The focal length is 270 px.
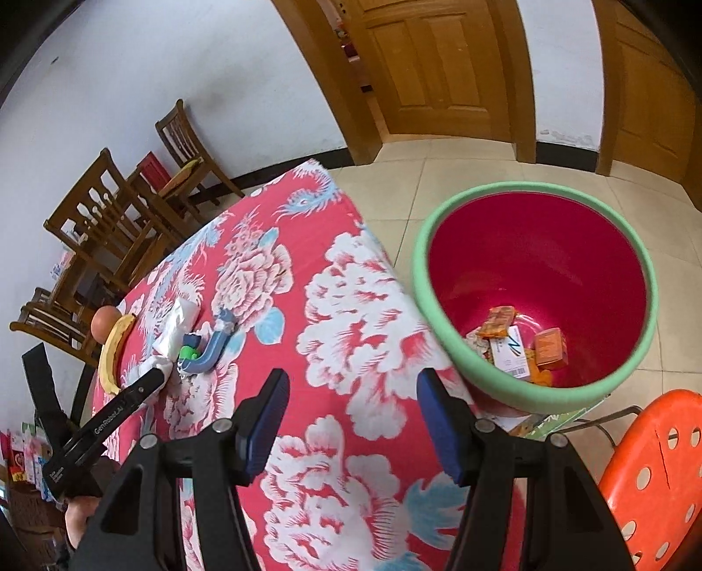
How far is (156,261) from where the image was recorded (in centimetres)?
101.5

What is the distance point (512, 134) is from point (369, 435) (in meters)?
1.51

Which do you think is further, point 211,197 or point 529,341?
point 211,197

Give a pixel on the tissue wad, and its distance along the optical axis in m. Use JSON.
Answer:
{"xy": [153, 364], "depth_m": 0.229}

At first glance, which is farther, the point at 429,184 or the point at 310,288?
the point at 429,184

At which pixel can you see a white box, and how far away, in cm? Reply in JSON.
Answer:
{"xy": [508, 346], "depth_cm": 34.7}

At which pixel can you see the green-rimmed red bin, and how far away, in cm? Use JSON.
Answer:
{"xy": [421, 280], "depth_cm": 20.7}

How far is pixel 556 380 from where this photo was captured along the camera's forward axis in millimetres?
308

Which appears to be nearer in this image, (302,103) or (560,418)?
(560,418)

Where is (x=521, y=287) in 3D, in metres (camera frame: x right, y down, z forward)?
(0.267, -0.029, 0.363)

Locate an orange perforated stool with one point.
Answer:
[654, 475]

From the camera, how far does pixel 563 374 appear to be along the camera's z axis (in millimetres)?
305

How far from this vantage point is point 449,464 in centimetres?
7.0

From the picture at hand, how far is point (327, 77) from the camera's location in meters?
0.94

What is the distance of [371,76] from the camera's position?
1.14 meters

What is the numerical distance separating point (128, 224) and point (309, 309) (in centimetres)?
118.6

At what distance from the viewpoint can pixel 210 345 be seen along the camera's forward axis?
0.23 metres

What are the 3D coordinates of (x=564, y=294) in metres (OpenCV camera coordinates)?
(0.308, -0.016, 0.302)

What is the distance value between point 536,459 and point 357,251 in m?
0.21

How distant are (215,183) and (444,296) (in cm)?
213.2

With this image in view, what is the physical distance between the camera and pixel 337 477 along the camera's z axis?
0.481 ft
